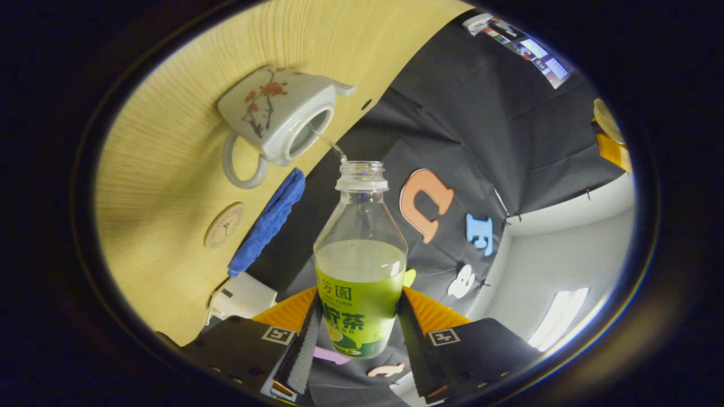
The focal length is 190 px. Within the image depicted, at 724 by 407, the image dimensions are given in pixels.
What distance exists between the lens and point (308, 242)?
2.036ft

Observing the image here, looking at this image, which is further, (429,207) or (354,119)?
(429,207)

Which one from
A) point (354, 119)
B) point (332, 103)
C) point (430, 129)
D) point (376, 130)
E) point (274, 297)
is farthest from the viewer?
point (430, 129)

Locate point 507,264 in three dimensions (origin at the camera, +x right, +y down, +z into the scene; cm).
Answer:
(186.9, 83.7, 170.8)

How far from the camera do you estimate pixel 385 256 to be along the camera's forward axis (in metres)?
0.101

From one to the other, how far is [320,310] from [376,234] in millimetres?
86

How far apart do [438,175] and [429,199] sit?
16.7 cm

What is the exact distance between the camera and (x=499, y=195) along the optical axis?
3.724ft

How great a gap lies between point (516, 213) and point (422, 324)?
1.750m

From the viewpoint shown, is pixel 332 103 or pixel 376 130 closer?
pixel 332 103

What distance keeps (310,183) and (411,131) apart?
59.7 centimetres

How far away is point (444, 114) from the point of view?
2.455ft

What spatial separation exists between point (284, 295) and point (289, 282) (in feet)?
0.208

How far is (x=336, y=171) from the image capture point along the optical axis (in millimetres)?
685

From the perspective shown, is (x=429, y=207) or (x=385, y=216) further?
(x=429, y=207)

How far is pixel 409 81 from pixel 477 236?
1.113 meters

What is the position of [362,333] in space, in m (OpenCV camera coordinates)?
(-0.001, 0.104, 0.102)

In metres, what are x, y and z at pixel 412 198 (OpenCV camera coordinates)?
(0.223, -0.050, 0.812)

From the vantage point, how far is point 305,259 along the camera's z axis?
1.996 ft

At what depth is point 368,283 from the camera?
0.096 metres

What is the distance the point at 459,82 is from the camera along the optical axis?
19.07 inches

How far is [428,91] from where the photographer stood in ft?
2.101

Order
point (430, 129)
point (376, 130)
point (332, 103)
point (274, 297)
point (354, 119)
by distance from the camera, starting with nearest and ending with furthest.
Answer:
point (332, 103) < point (274, 297) < point (354, 119) < point (376, 130) < point (430, 129)
